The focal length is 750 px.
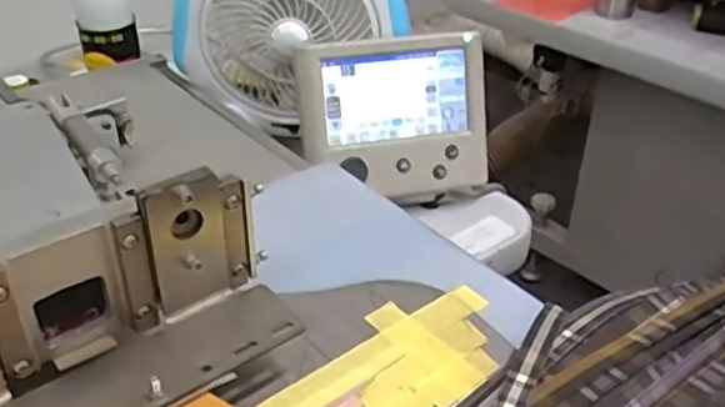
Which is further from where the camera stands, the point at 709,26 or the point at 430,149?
the point at 709,26

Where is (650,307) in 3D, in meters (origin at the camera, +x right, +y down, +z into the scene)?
(0.194, 0.070, 0.507)

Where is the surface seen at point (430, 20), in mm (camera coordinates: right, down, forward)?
(242, -651, 2675)

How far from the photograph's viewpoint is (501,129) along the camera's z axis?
200.6 centimetres

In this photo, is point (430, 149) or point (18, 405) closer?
point (18, 405)

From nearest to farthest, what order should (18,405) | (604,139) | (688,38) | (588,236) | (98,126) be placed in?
(18,405) → (98,126) → (688,38) → (604,139) → (588,236)

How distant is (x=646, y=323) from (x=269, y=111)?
1.635ft

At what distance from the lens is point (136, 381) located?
40.2 cm

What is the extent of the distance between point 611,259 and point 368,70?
118.0cm

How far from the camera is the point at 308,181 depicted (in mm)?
631

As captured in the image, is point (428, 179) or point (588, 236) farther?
point (588, 236)

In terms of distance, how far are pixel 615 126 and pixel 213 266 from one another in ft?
4.05

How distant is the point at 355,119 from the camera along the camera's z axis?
2.544ft

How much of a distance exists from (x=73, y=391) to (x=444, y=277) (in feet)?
0.90

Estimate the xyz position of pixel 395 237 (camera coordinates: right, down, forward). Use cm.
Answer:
(2.6, 2.7, 59.0)

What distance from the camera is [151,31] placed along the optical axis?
1035 millimetres

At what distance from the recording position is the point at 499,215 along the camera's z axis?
0.82m

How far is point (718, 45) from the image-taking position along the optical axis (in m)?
1.28

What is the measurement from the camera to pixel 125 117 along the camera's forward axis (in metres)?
0.63

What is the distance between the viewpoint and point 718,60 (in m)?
1.24

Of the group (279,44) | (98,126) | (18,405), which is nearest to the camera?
(18,405)

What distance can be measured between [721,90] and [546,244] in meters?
0.69

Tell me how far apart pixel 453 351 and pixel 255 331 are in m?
0.13
